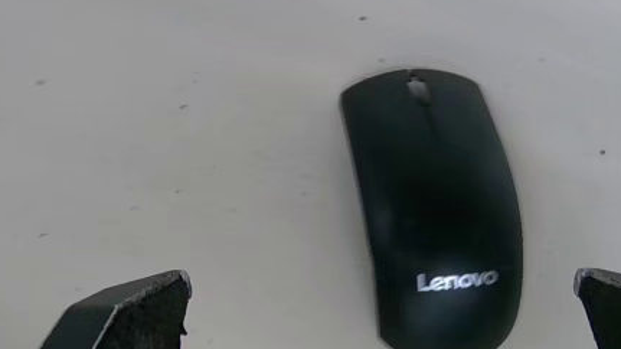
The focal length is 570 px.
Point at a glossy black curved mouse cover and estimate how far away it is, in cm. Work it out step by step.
Pixel: (438, 198)
Endpoints: (366, 227), (517, 202)
Size in the image = sqrt((517 - 366)^2 + (227 - 202)^2) = 153 px
Actual size: about 5.1 cm
Depth = focal length * actual size / size in the image = 570 * 5.1 / 153 = 19.0 cm
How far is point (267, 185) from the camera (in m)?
0.207
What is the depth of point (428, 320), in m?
0.182
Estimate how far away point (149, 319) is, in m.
0.078
